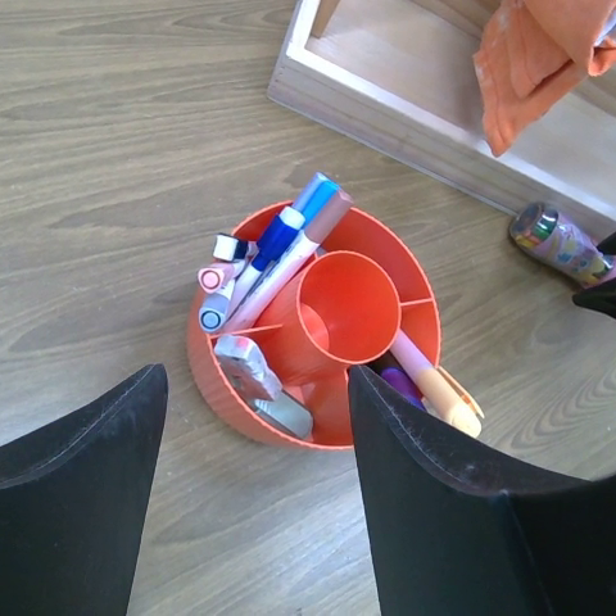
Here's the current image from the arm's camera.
### Tell me the along-axis distance from the gripper's tips to the marker at (318,230). [cm] Roughly is fine. Reply in plain English.
The marker at (318,230) is 13 cm ahead.

### How far should the end effector advance along its axis to be level with the central cup, in cm? Roughly is fine. Reply in plain English.
The central cup is 13 cm ahead.

### Please say if the central cup is on the left or right of the tool. Reply in plain English.
I'm going with right.

### Relative to where the hand is now, is the marker at (318,230) left or right? Reply in plain English.
That's right.

